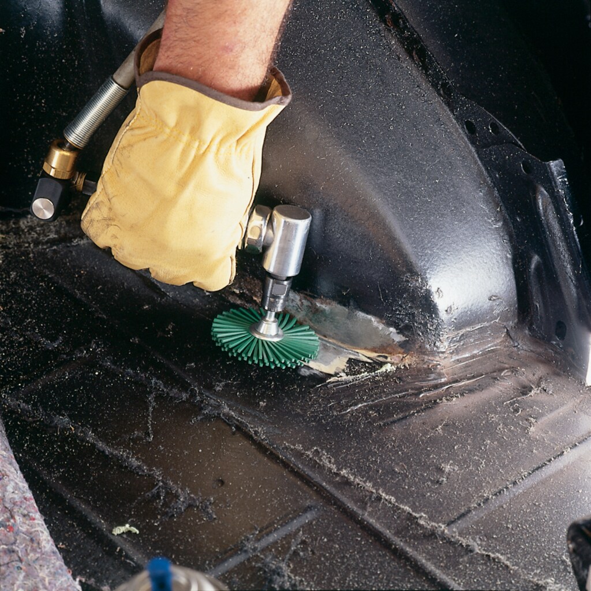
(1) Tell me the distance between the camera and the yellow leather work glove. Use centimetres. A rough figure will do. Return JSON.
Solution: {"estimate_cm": 69}
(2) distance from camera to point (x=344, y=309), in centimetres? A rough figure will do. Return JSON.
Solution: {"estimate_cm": 80}
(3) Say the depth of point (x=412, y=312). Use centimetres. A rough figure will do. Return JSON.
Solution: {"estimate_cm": 77}
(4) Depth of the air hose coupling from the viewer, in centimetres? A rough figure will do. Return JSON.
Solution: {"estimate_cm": 75}
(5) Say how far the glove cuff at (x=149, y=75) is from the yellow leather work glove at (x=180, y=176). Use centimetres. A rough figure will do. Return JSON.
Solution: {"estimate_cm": 7}
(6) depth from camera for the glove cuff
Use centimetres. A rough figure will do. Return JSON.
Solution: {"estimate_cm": 68}
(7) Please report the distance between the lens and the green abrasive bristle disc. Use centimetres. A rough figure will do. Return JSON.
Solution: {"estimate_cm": 76}
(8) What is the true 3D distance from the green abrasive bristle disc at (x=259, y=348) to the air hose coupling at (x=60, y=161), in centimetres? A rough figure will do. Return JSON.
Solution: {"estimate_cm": 21}
